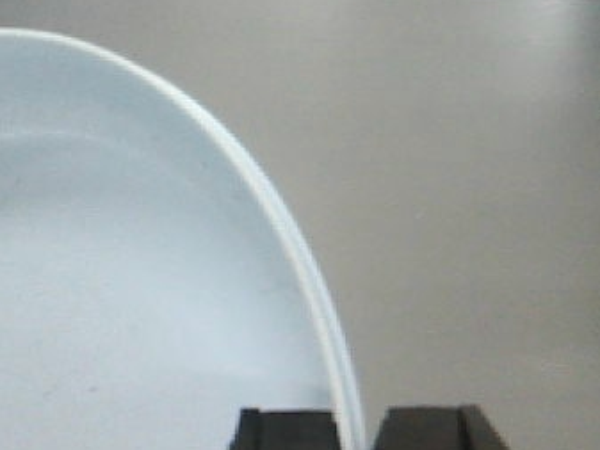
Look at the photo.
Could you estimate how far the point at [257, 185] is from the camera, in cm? The point at [257, 185] sits about 14.5 cm away.
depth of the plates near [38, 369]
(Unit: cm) About 20.6 cm from the camera.
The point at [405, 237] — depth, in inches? 67.2 in from the camera.
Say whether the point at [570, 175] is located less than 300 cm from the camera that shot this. yes
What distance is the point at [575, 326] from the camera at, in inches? 59.2 in, roughly.
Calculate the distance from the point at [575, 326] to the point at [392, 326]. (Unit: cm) 31.9 cm
